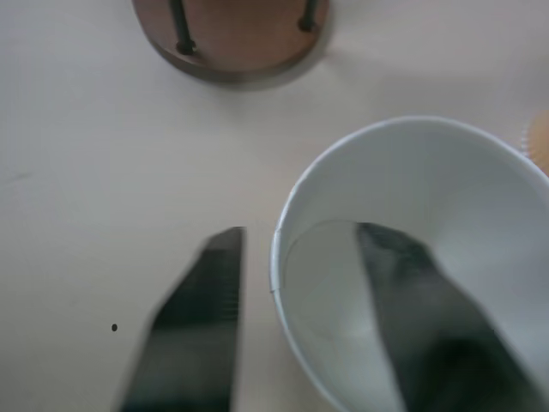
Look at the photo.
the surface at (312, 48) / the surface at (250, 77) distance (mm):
44
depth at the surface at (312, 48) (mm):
197
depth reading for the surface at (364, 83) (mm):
195
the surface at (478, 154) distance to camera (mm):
97
